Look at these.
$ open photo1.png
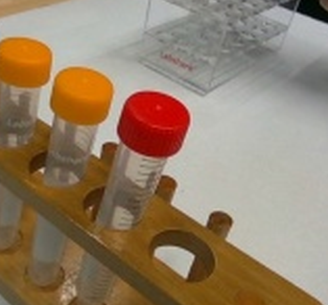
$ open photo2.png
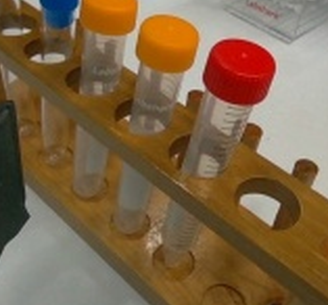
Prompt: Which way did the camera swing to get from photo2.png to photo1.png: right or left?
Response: Right

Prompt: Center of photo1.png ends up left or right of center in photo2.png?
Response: Right

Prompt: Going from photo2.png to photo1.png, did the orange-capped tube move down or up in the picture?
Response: Down

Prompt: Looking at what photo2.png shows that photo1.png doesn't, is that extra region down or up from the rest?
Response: Down

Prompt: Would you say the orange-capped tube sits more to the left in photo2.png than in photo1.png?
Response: No

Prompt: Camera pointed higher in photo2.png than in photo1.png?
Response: No

